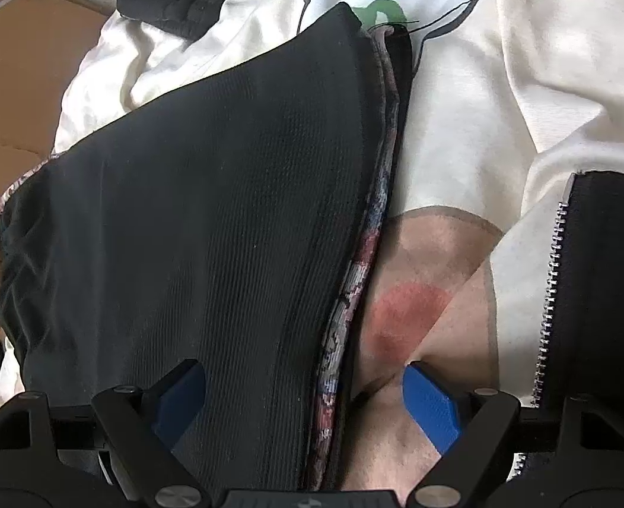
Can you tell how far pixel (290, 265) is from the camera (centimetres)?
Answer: Estimated at 18.2 centimetres.
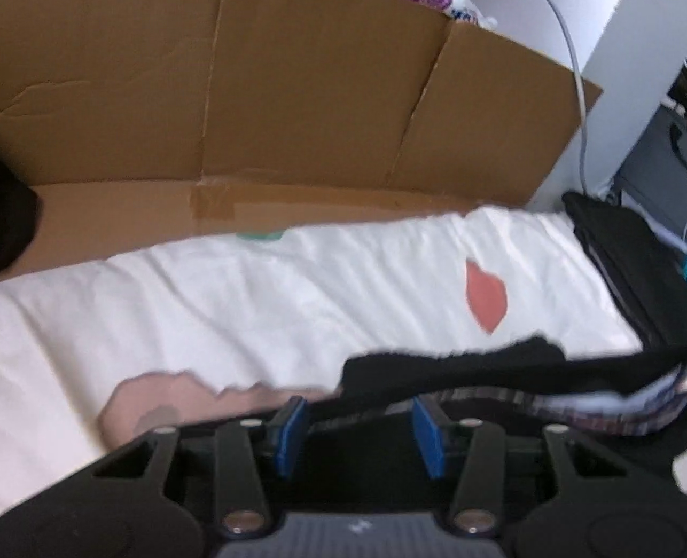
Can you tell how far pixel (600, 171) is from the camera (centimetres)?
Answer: Estimated at 52.3 centimetres.
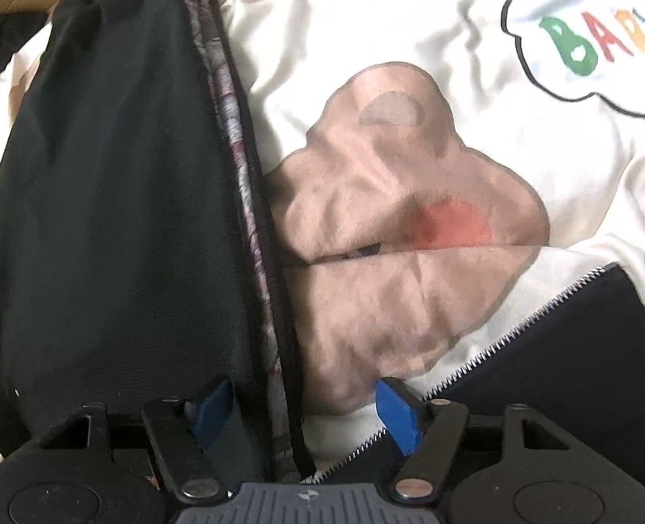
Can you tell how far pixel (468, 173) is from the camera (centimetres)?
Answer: Estimated at 18.5 centimetres.
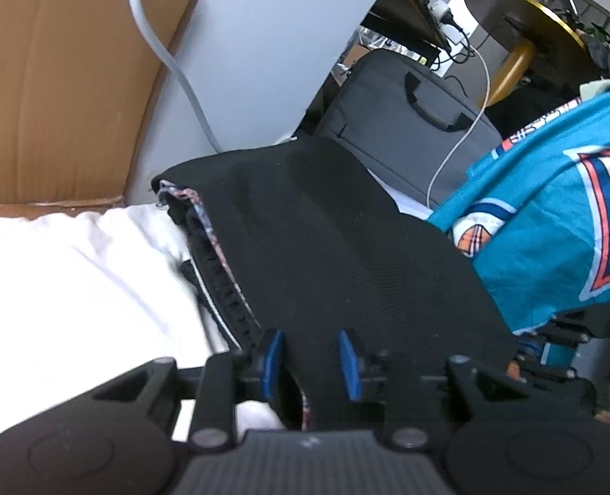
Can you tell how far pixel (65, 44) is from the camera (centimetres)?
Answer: Estimated at 15.9 centimetres.
